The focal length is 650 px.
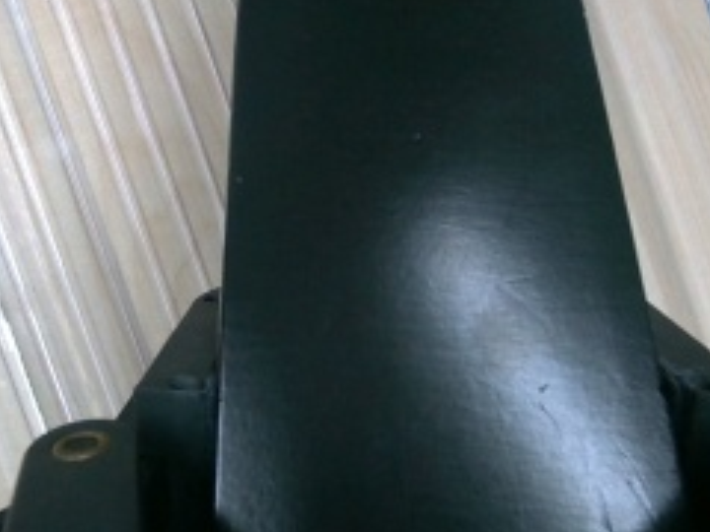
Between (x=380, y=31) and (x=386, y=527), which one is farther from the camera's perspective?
(x=380, y=31)

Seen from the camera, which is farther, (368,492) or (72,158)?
(72,158)

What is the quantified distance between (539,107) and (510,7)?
0.057 ft

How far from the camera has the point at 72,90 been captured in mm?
165

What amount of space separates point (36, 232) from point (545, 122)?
0.424ft

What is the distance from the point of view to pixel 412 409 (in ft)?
0.233

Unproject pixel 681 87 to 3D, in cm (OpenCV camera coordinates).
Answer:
(10.2, -5.6, 20.1)

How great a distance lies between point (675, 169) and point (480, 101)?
0.451ft

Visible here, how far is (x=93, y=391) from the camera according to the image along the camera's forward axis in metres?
0.161

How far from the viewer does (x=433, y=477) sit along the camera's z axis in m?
0.068

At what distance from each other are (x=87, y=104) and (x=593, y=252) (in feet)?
0.448

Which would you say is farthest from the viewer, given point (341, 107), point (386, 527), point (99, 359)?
point (99, 359)

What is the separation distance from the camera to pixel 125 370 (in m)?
0.163

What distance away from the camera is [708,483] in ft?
0.239

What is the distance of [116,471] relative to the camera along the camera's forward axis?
64 millimetres

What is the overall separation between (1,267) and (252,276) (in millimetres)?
111

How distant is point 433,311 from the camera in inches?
2.99

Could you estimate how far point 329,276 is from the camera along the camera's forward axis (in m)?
0.077

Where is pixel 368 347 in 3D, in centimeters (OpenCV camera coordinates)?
(0.2, 0.9, 7.4)

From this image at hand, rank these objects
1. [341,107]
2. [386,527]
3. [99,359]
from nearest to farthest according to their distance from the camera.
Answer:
[386,527], [341,107], [99,359]

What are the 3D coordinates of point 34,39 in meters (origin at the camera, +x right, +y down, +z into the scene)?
(-0.081, -0.057, 0.165)

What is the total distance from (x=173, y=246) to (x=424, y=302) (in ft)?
0.350

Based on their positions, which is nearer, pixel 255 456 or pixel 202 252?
pixel 255 456
